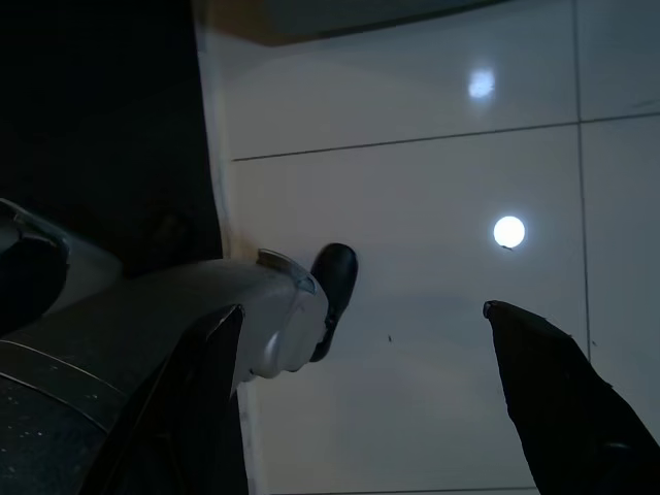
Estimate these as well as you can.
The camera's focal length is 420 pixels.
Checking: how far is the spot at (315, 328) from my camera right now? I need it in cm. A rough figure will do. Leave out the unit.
42
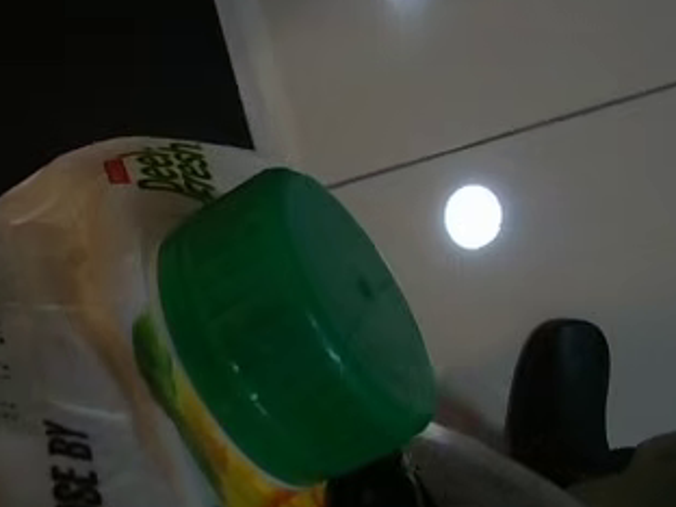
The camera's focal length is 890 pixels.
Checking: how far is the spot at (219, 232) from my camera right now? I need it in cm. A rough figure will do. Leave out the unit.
8
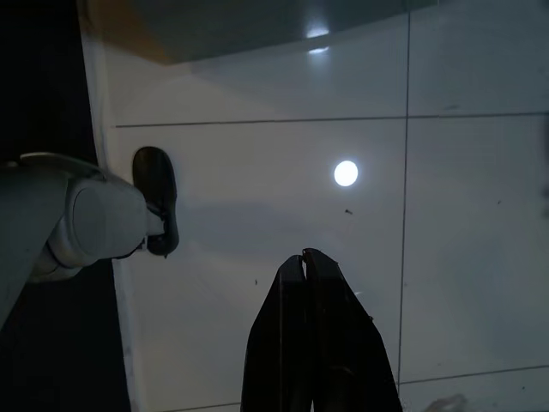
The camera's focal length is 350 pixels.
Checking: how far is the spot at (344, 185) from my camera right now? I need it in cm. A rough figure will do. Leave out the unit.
68
